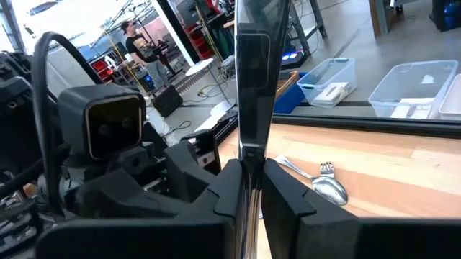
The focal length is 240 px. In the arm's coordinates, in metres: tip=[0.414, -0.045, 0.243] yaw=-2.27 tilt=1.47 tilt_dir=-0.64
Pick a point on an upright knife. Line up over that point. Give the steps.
Upright knife: pixel (253, 80)
Spot straight below the gripper: (251, 170)
Gap right in the picture: about 0.020 m
Gap up in the picture: about 0.001 m
Picture right, in the arm's axes = (cos(yaw), sin(yaw)) = (cos(-2.27), sin(-2.27)) = (-0.644, -0.765)
Picture up, in the arm's axes = (-sin(yaw), cos(yaw)) = (0.765, -0.644)
Move = gap right * picture right + gap up * picture up = 0.020 * (-0.644, -0.765) + 0.001 * (0.765, -0.644) = (-0.012, -0.016) m
Target = tip + move = (0.414, -0.045) + (-0.012, -0.016) = (0.402, -0.061) m
Length of the move = sqrt((-0.012)^2 + (-0.016)^2) = 0.02000 m
Lined up to begin with (within 0.02 m)? 0.02000 >= 0.02, so no
